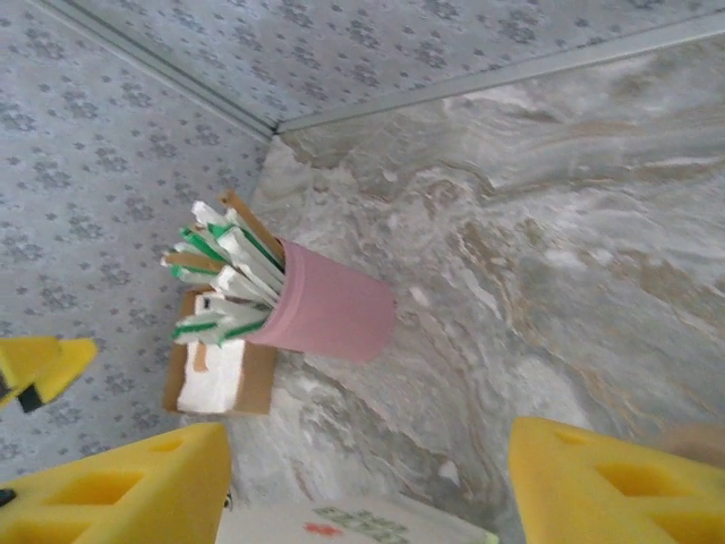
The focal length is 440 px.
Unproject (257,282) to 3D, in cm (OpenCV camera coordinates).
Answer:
(-8.8, 0.9, 36.8)

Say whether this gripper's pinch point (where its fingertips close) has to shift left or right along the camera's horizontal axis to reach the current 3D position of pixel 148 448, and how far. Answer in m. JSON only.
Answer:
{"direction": "left", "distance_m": 0.039}

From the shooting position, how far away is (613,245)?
36.8 cm

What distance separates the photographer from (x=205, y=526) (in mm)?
82

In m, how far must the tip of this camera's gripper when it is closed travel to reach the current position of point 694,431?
0.242

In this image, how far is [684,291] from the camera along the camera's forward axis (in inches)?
12.81

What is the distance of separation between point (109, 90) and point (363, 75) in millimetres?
408

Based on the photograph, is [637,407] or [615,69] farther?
[615,69]

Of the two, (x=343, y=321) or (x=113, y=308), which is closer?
(x=343, y=321)

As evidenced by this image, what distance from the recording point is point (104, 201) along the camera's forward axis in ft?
2.319

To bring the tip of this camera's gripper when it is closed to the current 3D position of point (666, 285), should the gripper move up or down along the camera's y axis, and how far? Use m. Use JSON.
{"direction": "up", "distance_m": 0.026}

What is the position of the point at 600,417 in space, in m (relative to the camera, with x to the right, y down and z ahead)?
(0.182, 0.112, 0.338)

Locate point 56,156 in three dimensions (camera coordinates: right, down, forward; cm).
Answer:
(-46.1, -17.3, 65.6)

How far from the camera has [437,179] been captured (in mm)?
523

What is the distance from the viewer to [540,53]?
0.481 metres

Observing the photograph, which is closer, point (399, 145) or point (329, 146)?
point (399, 145)

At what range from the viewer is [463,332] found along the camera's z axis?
440 millimetres

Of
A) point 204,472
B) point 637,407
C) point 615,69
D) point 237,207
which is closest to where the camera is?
point 204,472

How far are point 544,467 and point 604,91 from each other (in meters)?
0.441

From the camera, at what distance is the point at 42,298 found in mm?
662

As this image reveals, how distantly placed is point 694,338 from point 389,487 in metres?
0.302

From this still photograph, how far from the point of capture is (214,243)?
1.289ft

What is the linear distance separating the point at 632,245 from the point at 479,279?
0.138 m

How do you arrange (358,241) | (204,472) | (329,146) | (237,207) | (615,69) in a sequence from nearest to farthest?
1. (204,472)
2. (237,207)
3. (615,69)
4. (358,241)
5. (329,146)

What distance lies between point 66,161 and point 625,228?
746 mm

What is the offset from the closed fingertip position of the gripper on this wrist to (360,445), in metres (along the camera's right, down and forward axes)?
(-0.005, 0.155, 0.392)

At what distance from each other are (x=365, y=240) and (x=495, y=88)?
23.8 cm
